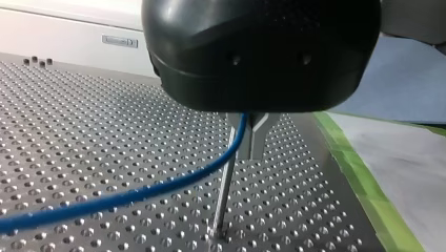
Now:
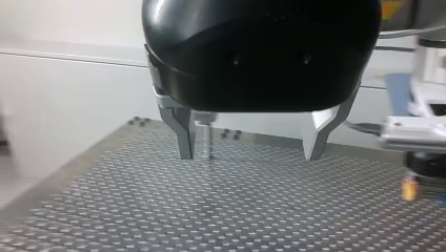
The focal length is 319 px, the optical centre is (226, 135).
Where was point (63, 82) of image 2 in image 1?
out of view
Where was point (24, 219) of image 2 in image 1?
out of view
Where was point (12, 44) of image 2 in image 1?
out of view
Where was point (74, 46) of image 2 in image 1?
out of view
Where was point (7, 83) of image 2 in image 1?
out of view
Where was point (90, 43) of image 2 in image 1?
out of view
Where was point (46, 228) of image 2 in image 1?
out of view
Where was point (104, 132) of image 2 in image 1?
out of view
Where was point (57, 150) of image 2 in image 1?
out of view
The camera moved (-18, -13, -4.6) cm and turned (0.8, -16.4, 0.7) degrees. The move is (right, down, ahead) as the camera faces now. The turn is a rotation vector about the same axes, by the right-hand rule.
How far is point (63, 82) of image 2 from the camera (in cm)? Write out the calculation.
Same point in image 1: out of view, so can't triangulate
Depth ≈ 145.5 cm
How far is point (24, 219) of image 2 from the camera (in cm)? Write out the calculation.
Same point in image 1: out of view, so can't triangulate
Depth ≈ 46.2 cm
